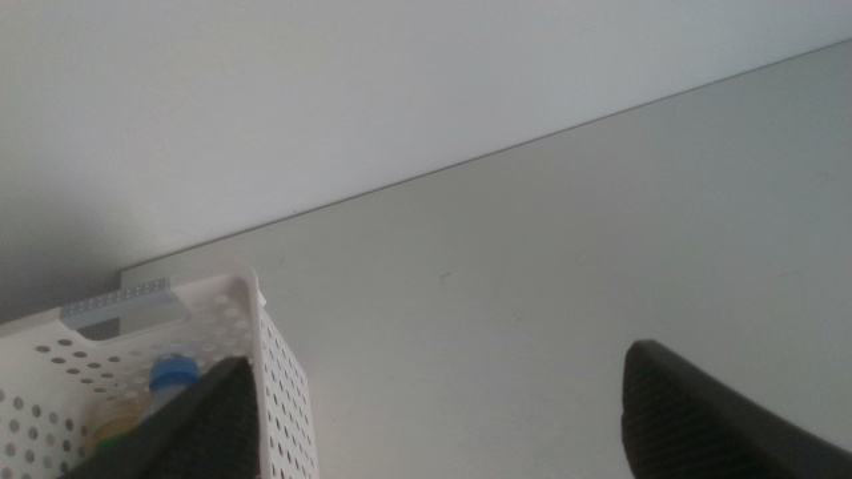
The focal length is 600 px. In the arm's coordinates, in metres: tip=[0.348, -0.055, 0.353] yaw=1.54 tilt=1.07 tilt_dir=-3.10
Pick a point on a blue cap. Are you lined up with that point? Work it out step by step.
Blue cap: at (169, 373)
Spot straight below the gripper: below the image
Error right in the image ≈ -0.222 m
Error up in the image ≈ 0.146 m
Image right, in the arm's axes = (cos(yaw), sin(yaw)) = (cos(1.54), sin(1.54)) = (0.031, 1.000)
Image up, in the arm's axes = (-sin(yaw), cos(yaw)) = (-1.000, 0.031)
Move = error right × image right + error up × image up = -0.222 × (0.031, 1.000) + 0.146 × (-1.000, 0.031) = (-0.153, -0.217) m
Target = tip + move = (0.348, -0.055) + (-0.153, -0.217) = (0.195, -0.272) m
Length of the move = √((-0.153)² + (-0.217)²) = 0.266 m
Lined up (within 0.02 m)? 0.266 ≥ 0.02, so no
